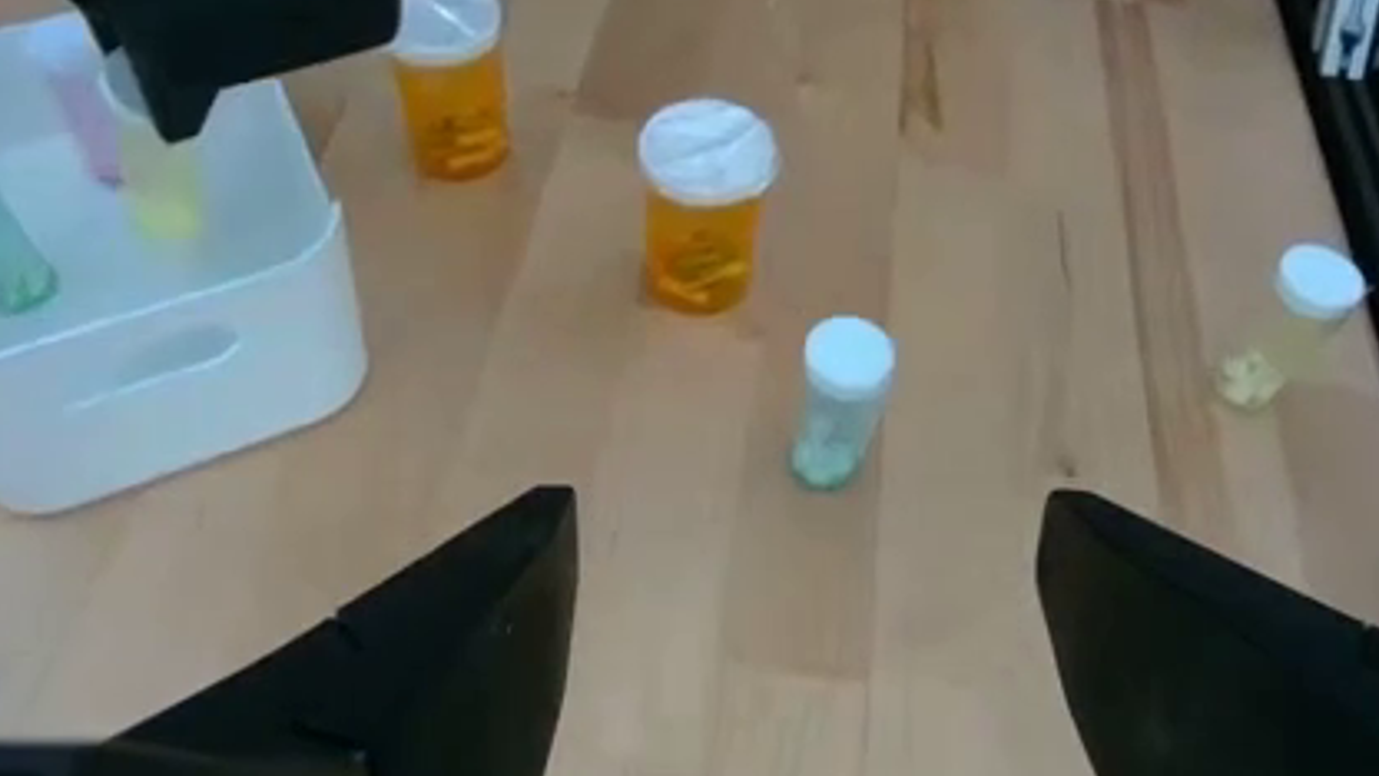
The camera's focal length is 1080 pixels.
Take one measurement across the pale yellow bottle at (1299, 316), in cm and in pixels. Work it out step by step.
Physical size ≈ 6.3 cm
Opposite edges: (1247, 406), (1336, 254)
Size in the image = sqrt((1336 - 1247)^2 + (406 - 254)^2) = 176 px
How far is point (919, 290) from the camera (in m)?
0.414
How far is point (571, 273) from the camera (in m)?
0.409
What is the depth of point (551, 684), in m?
0.099
